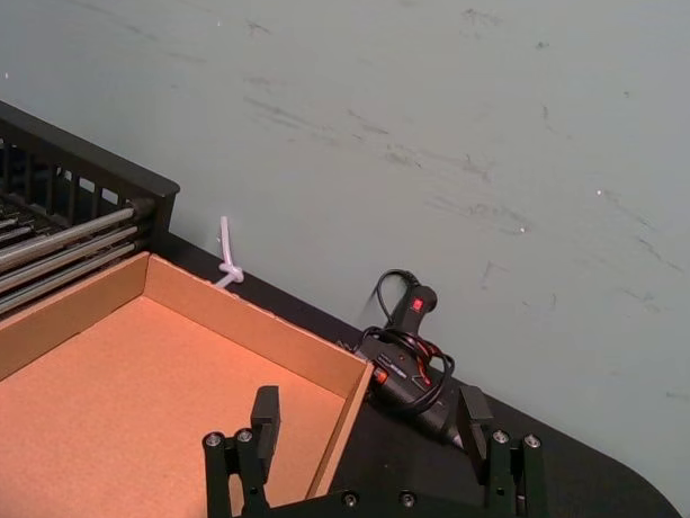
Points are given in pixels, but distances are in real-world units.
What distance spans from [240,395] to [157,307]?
109 mm

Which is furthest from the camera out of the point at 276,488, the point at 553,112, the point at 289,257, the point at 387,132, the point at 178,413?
the point at 289,257

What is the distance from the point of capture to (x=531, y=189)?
1.159 feet

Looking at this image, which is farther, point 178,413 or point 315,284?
point 315,284

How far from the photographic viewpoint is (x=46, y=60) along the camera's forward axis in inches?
18.42

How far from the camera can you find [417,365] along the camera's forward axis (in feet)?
1.136

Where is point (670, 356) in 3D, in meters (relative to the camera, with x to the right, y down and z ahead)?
(0.271, 0.081, 0.359)

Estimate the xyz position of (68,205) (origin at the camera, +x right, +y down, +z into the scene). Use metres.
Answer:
(-0.250, -0.048, 0.403)

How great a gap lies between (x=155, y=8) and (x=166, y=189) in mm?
185

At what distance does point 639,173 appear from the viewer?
1.067ft

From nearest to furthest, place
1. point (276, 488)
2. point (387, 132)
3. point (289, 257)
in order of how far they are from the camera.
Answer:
point (276, 488) < point (387, 132) < point (289, 257)

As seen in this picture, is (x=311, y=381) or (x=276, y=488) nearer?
(x=276, y=488)

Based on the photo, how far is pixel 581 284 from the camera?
1.193ft

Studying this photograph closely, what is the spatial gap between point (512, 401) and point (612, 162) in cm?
23.1

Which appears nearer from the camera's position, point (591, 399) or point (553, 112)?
point (553, 112)

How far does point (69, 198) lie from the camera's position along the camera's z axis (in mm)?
409

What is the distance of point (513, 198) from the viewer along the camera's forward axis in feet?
1.178

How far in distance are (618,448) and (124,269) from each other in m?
0.454

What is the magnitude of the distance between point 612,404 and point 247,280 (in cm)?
35.8

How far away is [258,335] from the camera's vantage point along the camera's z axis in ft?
1.136

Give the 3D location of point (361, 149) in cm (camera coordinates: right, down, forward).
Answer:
(1.5, -9.5, 38.6)

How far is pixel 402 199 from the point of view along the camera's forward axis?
389mm

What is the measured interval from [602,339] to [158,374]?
35.6 centimetres
